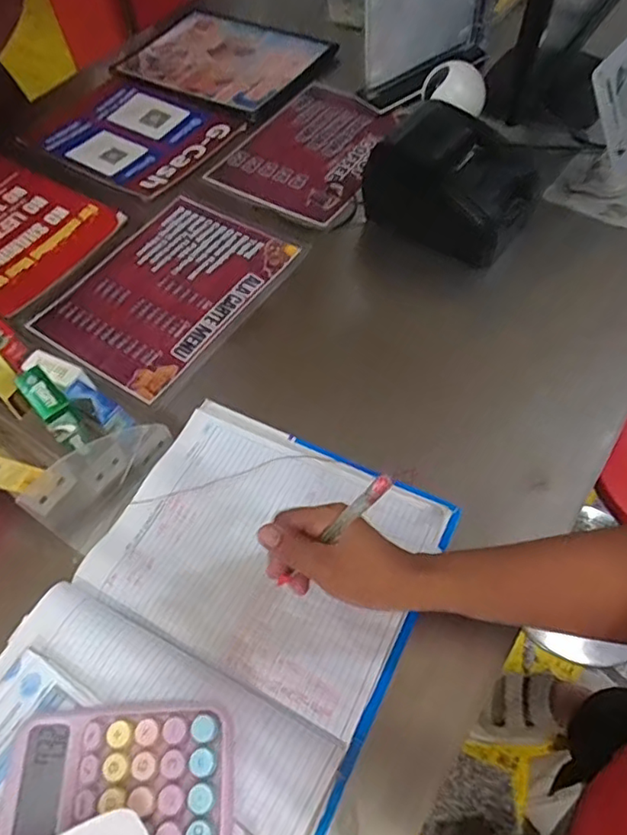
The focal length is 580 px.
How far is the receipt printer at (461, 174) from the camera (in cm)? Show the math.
Endpoints: (373, 148), (526, 220)
Physical size: about 20.3 cm
Apparent size = sqrt((526 - 373)^2 + (220 - 148)^2) = 169 px
Depth = focal length * physical size / apparent size = 580 * 20.3 / 169 = 69.7 cm
